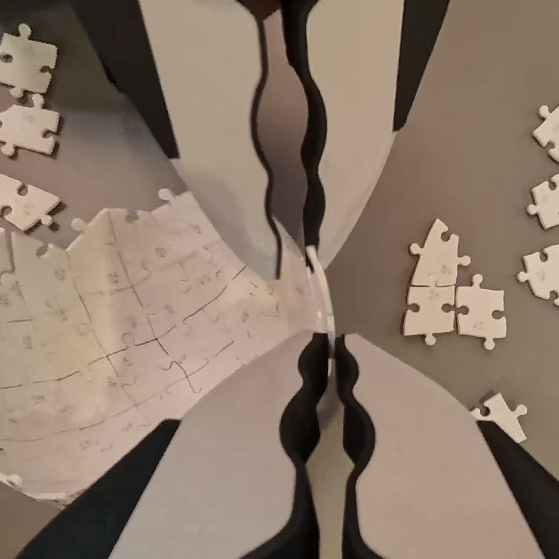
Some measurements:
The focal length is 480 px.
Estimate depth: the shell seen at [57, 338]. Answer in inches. 8.0 inches
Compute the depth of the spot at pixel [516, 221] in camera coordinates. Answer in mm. 275 millimetres
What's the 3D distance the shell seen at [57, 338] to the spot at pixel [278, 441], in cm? 14.8 centimetres
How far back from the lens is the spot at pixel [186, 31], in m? 0.131 metres
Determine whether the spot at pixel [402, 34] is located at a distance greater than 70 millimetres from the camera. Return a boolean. true
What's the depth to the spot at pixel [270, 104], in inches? 11.7 inches
